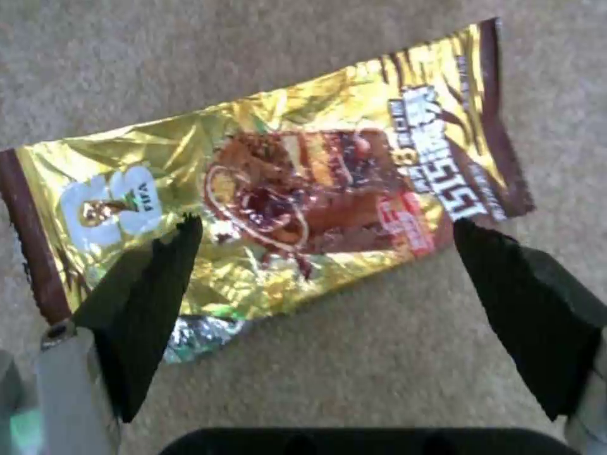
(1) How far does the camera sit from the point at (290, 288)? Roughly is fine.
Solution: Roughly 13 centimetres from the viewpoint.
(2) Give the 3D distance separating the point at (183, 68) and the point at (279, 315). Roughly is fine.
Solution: I get 10 centimetres.
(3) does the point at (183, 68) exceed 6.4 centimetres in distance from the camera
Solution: yep
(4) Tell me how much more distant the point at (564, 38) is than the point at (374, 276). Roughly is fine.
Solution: The point at (564, 38) is 3 centimetres farther back.
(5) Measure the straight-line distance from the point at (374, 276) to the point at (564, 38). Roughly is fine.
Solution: I get 15 centimetres.
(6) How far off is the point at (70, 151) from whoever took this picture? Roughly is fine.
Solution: Close to 13 centimetres.
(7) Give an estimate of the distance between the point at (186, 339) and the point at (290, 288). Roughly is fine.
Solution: Roughly 5 centimetres in a straight line.
